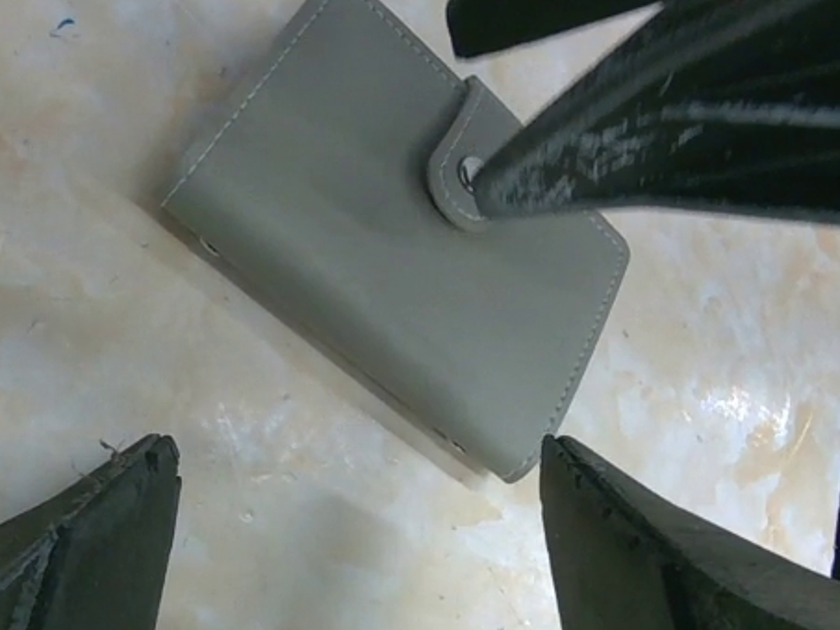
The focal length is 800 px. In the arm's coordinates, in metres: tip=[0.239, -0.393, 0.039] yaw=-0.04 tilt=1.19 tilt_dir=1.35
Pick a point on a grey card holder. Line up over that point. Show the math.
Grey card holder: at (455, 299)
Going straight down, the gripper lands at: (301, 475)
Gap right in the image: about 0.031 m
Gap up in the image: about 0.040 m
Image right, in the arm's axes = (cos(yaw), sin(yaw)) = (cos(-0.04), sin(-0.04)) = (0.999, -0.040)
Image up, in the arm's axes = (-sin(yaw), cos(yaw)) = (0.040, 0.999)
Move = gap right * image right + gap up * image up = 0.031 * (0.999, -0.040) + 0.040 * (0.040, 0.999) = (0.033, 0.039) m
Target = tip + move = (0.239, -0.393) + (0.033, 0.039) = (0.272, -0.354) m
Distance to move = sqrt(0.033^2 + 0.039^2) = 0.051 m
Already lined up (within 0.02 m)? 0.051 >= 0.02, so no
